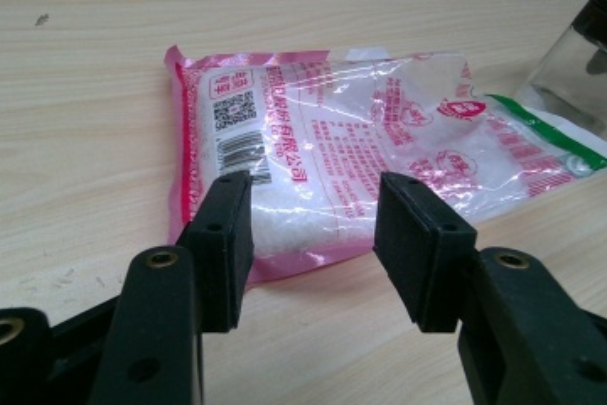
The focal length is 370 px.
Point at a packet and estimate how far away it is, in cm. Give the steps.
Pixel: (307, 120)
Endpoints: (182, 164), (590, 172)
Apparent size = √((590 - 182)² + (172 - 164)²) = 408 px
Actual size ≈ 19.4 cm
Depth = focal length × actual size / apparent size = 370 × 19.4 / 408 = 17.6 cm
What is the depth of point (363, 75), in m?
0.199
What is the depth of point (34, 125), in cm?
18.6
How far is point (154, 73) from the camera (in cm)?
23.1
